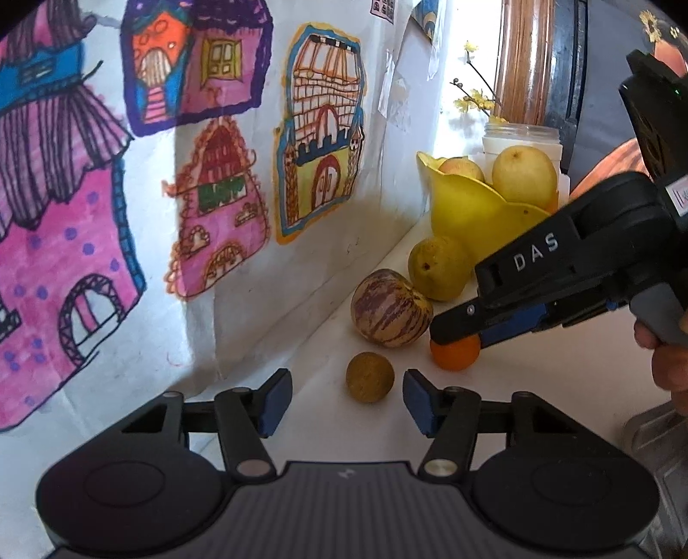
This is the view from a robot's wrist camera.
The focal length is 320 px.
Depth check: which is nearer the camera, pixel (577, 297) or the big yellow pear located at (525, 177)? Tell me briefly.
Looks like pixel (577, 297).
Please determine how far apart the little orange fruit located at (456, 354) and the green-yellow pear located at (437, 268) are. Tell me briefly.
Just about 3.1 in.
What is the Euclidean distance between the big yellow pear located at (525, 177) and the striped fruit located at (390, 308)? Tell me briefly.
The distance is about 5.6 in.
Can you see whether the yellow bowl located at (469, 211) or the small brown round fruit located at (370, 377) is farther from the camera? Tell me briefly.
It's the yellow bowl.
